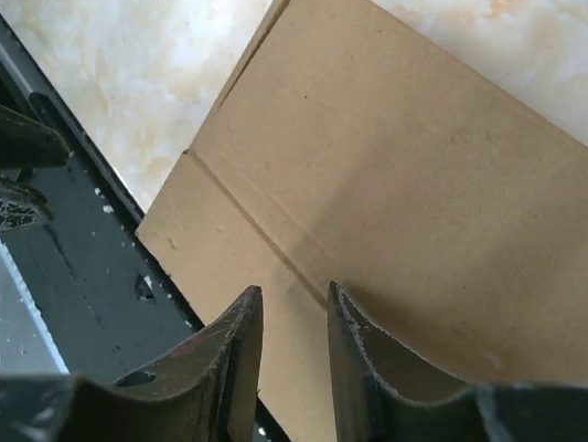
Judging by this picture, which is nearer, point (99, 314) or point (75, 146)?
point (99, 314)

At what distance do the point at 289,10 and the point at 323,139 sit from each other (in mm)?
54

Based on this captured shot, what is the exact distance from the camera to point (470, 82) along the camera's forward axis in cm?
13.3

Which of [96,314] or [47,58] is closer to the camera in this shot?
[96,314]

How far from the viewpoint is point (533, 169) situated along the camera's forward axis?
122 millimetres

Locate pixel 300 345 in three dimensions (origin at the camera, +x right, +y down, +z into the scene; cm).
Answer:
(0.3, 4.7, 16.1)

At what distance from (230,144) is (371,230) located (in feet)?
0.235

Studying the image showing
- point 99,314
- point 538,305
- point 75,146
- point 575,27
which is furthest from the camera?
point 75,146

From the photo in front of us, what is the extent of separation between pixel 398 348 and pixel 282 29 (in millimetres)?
132

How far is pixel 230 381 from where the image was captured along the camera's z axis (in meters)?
0.078

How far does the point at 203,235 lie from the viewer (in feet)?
0.614

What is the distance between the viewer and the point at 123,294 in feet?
0.966

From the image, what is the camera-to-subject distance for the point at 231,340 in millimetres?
94

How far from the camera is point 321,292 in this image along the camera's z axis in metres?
0.157

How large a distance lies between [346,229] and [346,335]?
5.9cm

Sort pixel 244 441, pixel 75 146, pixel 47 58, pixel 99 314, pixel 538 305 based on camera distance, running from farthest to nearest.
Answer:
pixel 47 58 → pixel 75 146 → pixel 99 314 → pixel 538 305 → pixel 244 441

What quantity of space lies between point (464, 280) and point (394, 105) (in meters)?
0.062

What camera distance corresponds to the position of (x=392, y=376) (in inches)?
2.95

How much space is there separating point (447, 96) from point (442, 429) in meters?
0.117

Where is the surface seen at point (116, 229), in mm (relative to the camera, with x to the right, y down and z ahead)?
(-123, 6, 302)

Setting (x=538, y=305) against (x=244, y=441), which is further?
(x=538, y=305)

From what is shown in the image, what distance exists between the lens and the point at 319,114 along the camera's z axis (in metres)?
0.161

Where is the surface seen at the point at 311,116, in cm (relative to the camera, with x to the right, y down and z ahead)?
(0.7, -3.9, 16.2)
